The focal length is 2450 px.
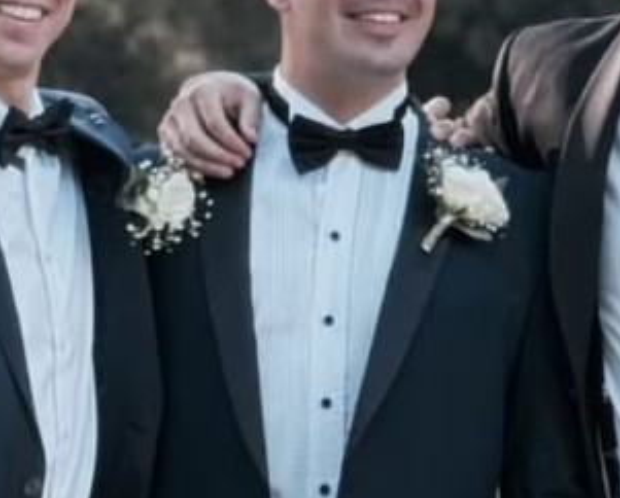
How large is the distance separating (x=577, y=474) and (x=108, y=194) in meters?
0.96

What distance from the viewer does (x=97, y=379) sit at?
4161 mm

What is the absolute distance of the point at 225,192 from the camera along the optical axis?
4.37 metres

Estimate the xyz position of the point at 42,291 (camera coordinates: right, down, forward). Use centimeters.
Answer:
(-44, 7, 406)

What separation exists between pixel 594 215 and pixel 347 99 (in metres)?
0.49

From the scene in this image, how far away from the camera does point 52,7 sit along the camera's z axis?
4.17 metres

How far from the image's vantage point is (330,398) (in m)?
4.22

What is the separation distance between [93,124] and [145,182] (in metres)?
0.15

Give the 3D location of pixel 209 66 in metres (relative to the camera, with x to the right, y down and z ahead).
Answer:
(-1.38, -2.49, 33.50)

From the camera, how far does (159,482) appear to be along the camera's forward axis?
14.0ft

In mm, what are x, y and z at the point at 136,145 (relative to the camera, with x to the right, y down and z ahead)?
(-330, -198, 4681)

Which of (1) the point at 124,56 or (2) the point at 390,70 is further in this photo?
(1) the point at 124,56

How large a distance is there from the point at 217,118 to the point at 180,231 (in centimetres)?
22

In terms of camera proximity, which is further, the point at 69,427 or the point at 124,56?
the point at 124,56

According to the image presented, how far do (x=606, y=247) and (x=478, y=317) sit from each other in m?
0.29

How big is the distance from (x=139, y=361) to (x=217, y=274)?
217 mm

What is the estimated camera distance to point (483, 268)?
14.1 ft

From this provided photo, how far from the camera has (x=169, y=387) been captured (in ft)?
14.0

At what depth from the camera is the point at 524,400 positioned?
4.31m

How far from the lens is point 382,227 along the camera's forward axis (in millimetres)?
4323
